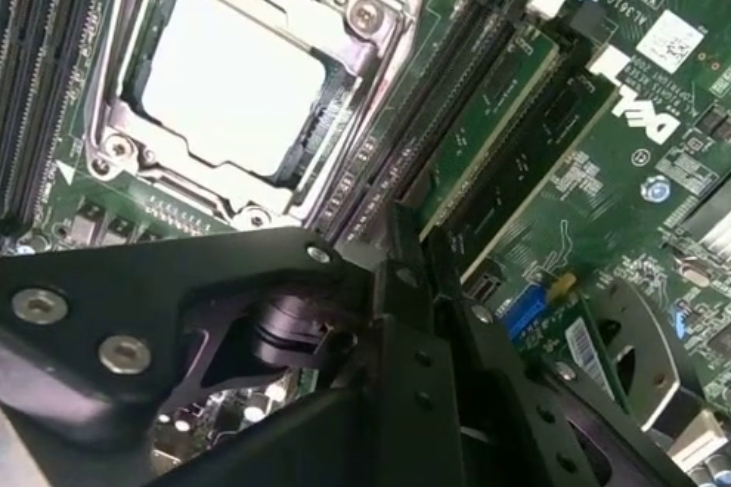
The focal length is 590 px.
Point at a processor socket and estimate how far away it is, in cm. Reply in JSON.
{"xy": [253, 58], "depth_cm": 15.6}
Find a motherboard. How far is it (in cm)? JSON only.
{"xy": [600, 99], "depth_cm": 13.5}
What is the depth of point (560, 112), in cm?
14.8
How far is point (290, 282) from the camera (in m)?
0.108
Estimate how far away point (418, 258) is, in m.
0.141
